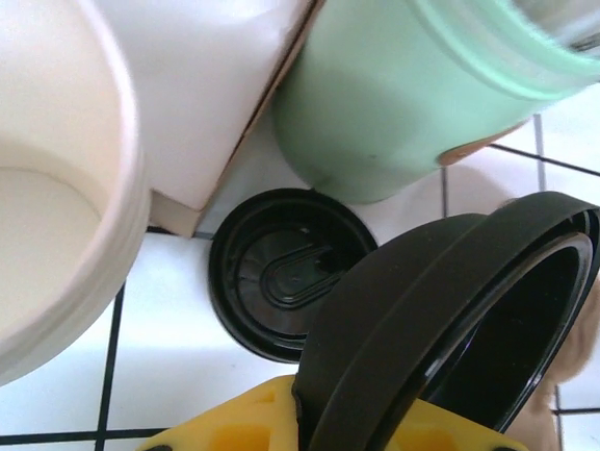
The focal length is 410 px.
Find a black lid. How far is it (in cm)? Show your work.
Location: (285, 245)
Opposite edges: (231, 334), (326, 197)
Size in pixels = sqrt((326 - 231)^2 + (334 - 197)^2) = 167 px
True size: about 8.6 cm
Distance from the camera = focal length * true size / size in pixels = 410 * 8.6 / 167 = 21.1 cm
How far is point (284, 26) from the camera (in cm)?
21.2
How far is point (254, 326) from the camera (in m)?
0.190
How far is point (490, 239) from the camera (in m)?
0.062
